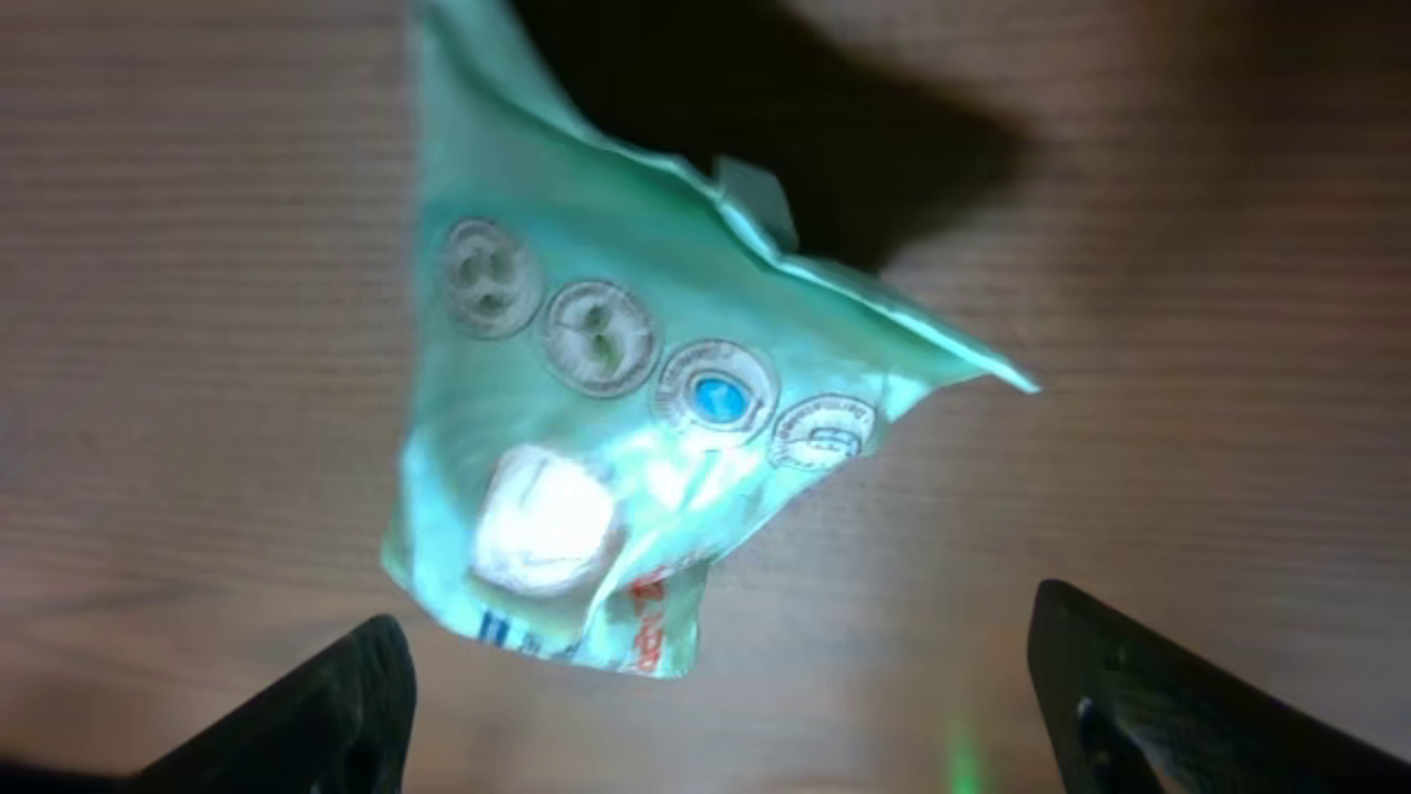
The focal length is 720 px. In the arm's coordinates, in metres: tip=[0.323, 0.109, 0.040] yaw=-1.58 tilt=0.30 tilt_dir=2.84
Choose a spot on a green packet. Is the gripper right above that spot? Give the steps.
Green packet: at (669, 367)
Where the gripper would land: (704, 592)
Error right in the picture ≈ -0.004 m
Error up in the picture ≈ 0.037 m
Picture right, in the arm's axes = (cos(yaw), sin(yaw)) = (cos(-1.58), sin(-1.58)) = (-0.009, -1.000)
Picture up, in the arm's axes = (-sin(yaw), cos(yaw)) = (1.000, -0.009)
Move = error right · picture right + error up · picture up = -0.004 · (-0.009, -1.000) + 0.037 · (1.000, -0.009) = (0.037, 0.004) m
Goal = tip + move = (0.323, 0.109) + (0.037, 0.004) = (0.360, 0.113) m
Distance to move = √(0.037² + 0.004²) = 0.037 m
Lined up (within 0.02 m)? 0.037 ≥ 0.02, so no
